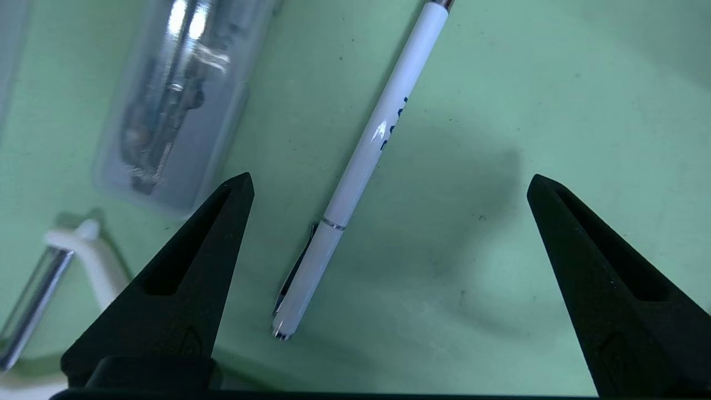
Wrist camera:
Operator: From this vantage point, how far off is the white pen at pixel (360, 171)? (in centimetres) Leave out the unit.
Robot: 13.5
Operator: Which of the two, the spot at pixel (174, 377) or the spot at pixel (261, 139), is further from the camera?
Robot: spot at pixel (261, 139)
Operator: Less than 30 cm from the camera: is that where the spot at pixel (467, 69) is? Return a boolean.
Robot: true
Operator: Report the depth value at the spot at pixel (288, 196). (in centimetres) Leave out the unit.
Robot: 13.7
